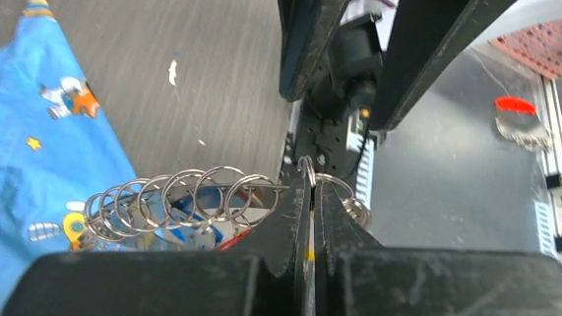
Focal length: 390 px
<question>Give the along-axis distance from the fingertip plane to the blue cloth at pixel <62, 155>. Answer in centimetres.</question>
<answer>13.1 centimeters</answer>
<question>The blue cloth at pixel <62, 155>, relative to the gripper: left side or right side?</question>
<answer>left</answer>
